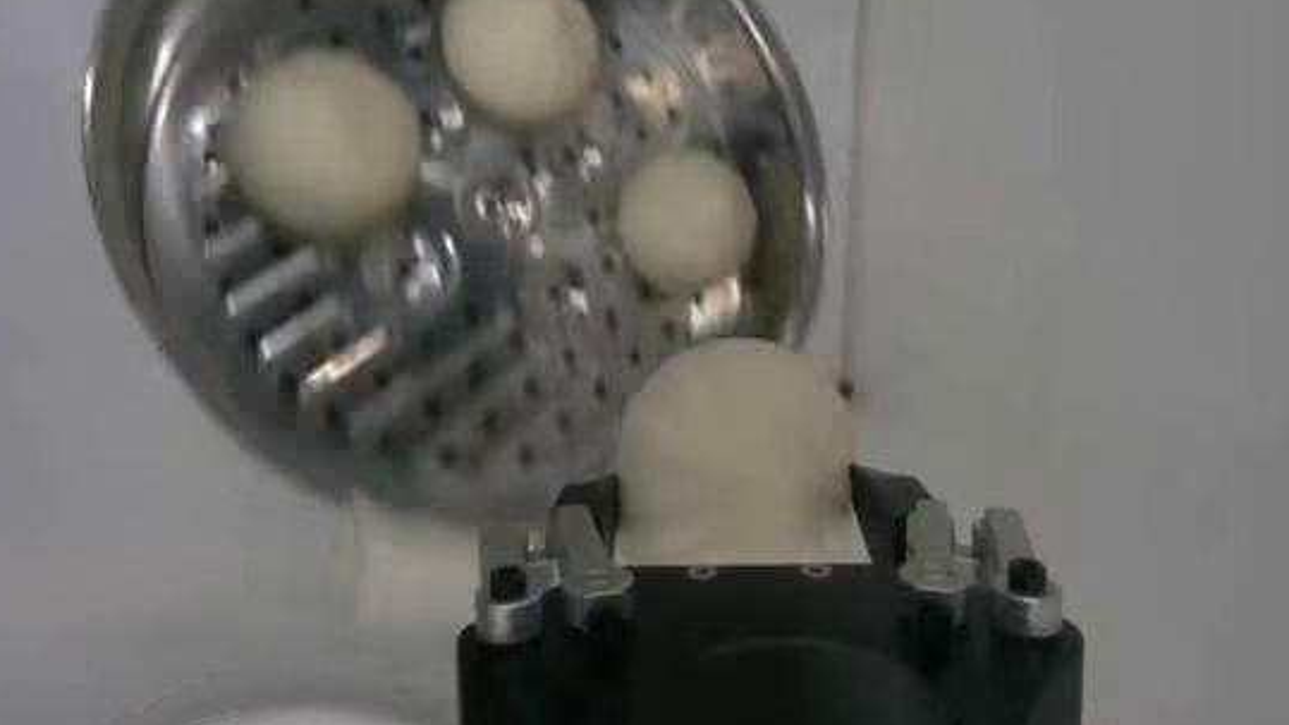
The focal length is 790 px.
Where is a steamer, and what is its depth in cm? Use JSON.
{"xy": [448, 168], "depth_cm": 38.2}
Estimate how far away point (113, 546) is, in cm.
41.0
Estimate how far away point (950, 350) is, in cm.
55.8
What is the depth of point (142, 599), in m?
0.411
